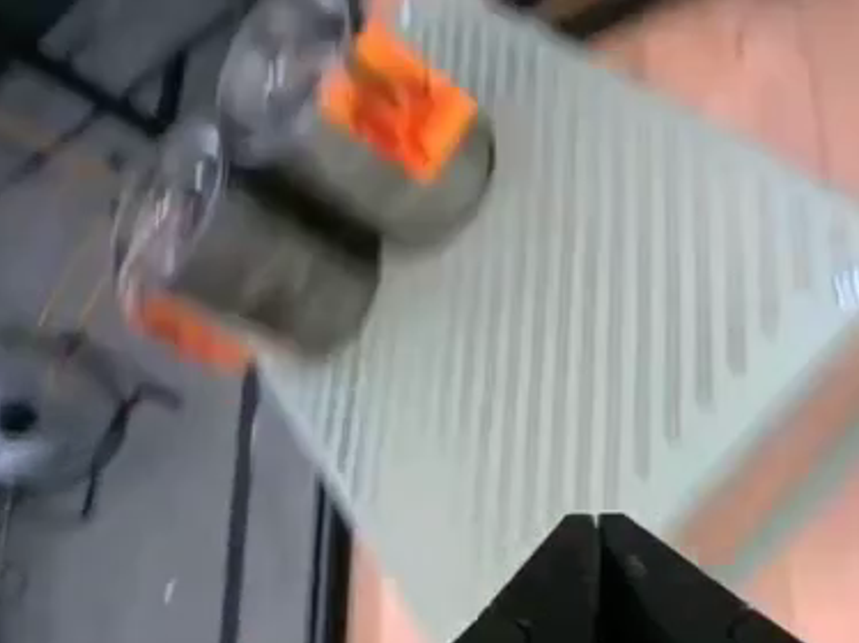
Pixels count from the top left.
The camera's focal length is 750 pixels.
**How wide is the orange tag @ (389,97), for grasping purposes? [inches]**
2 in

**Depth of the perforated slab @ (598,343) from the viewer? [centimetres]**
28 cm

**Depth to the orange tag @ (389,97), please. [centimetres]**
27 cm

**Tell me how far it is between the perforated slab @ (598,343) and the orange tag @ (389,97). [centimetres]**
12 cm

